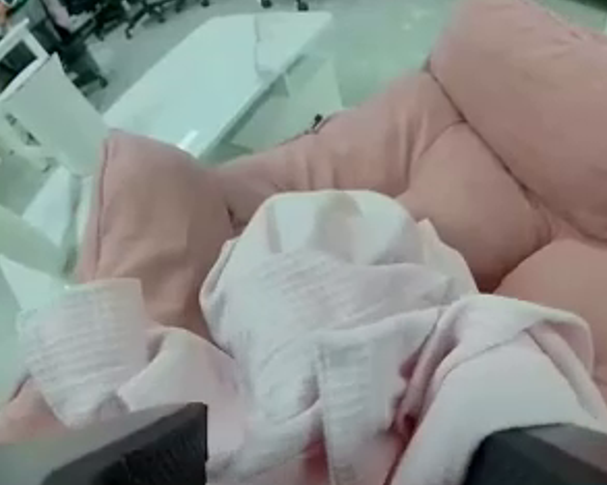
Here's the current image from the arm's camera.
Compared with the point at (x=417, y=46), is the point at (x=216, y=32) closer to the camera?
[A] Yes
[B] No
A
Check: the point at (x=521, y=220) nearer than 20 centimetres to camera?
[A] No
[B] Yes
A
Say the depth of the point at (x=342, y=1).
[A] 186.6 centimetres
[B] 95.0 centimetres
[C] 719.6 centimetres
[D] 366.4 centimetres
A
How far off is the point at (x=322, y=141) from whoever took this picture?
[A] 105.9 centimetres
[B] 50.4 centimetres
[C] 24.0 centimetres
B
